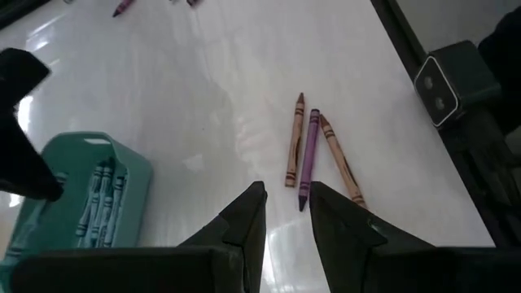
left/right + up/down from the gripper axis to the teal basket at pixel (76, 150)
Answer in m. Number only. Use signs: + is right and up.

-0.215, -0.044

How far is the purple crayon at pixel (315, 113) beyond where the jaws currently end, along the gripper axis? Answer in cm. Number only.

14.8

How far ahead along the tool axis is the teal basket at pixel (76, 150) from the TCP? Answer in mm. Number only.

172

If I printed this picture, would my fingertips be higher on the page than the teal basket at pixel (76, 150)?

no

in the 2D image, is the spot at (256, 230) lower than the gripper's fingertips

yes

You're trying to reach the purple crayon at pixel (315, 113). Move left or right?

right

